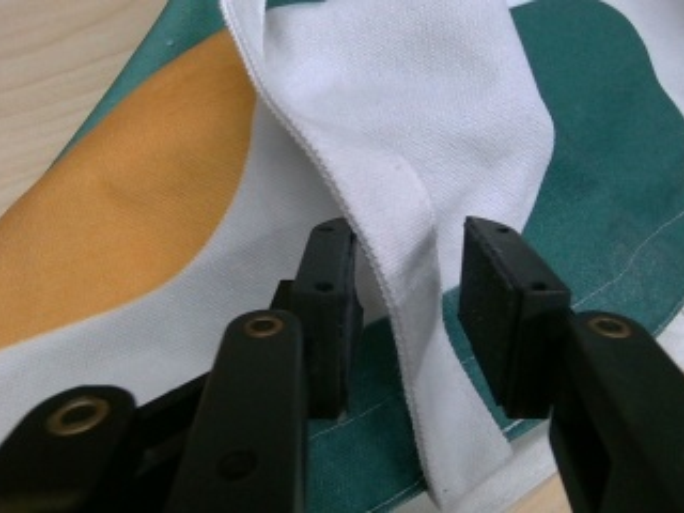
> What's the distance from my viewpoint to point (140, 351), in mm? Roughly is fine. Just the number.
129
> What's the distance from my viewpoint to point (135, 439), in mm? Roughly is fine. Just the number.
63
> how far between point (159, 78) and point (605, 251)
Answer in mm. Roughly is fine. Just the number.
173
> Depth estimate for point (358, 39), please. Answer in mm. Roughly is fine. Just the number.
152
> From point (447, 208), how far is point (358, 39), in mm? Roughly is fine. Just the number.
63
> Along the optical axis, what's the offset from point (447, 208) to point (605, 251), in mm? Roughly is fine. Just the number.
25
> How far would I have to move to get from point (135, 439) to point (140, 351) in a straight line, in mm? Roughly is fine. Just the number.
71
